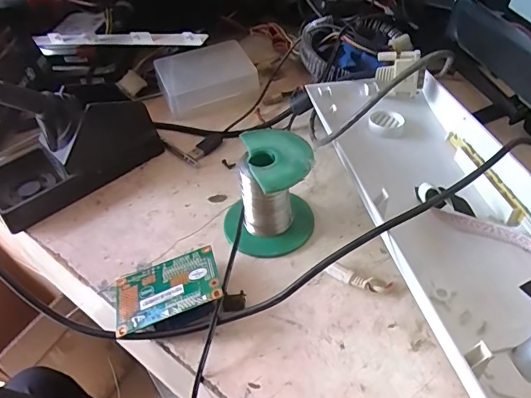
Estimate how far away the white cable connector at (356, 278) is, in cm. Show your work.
Edges: (326, 268), (388, 290)
Actual size ≈ 4.4 cm
Size in the image = √((388 − 326)² + (290 − 268)²) = 66 px
Focal length ≈ 450 px
Depth = focal length × actual size ÷ size in the image = 450 × 4.4 ÷ 66 = 30.0 cm
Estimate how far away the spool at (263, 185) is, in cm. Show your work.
Edges: (268, 128), (268, 257)
Actual size ≈ 9.4 cm
Size in the image = 257 − 128 = 129 px
Depth = focal length × actual size ÷ size in the image = 450 × 9.4 ÷ 129 = 32.8 cm
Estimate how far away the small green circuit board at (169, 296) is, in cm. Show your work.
Edges: (116, 309), (217, 271)
Actual size ≈ 7.3 cm
Size in the image = √((217 − 116)² + (309 − 271)²) = 108 px
Depth = focal length × actual size ÷ size in the image = 450 × 7.3 ÷ 108 = 30.4 cm
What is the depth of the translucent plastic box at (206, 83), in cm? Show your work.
Edges: (161, 91), (255, 66)
Actual size ≈ 10.6 cm
Size in the image = √((255 − 161)² + (91 − 66)²) = 97 px
Depth = focal length × actual size ÷ size in the image = 450 × 10.6 ÷ 97 = 49.2 cm
